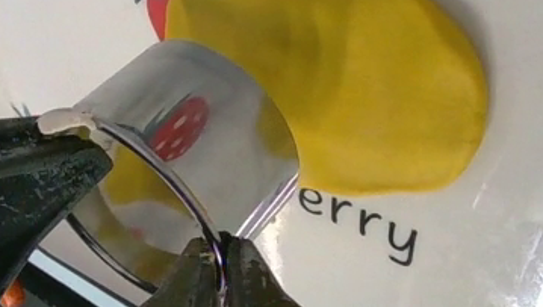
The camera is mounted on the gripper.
pixel [468, 11] camera range (inches) = 6
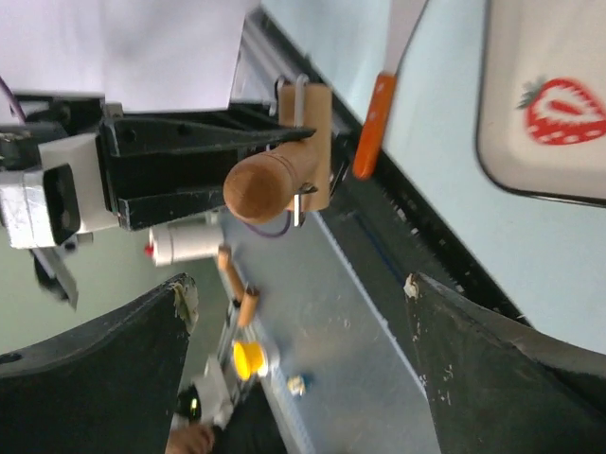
pixel [332, 63] camera range (inches) = 21
